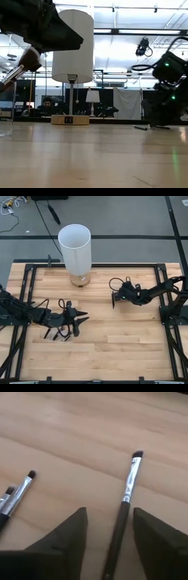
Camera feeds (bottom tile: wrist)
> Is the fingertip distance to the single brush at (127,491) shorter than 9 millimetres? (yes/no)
no
